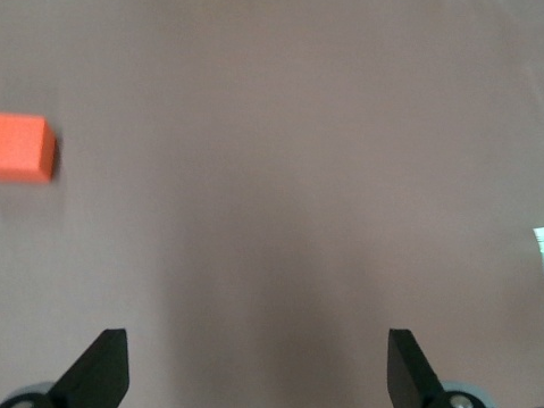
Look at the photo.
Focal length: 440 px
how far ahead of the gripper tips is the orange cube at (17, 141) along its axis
23.2 cm
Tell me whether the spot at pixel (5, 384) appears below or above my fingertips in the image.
below
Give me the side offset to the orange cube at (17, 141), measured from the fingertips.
23.1 cm to the left
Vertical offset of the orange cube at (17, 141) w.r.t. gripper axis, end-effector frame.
6.9 cm up
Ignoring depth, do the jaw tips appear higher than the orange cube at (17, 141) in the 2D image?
no
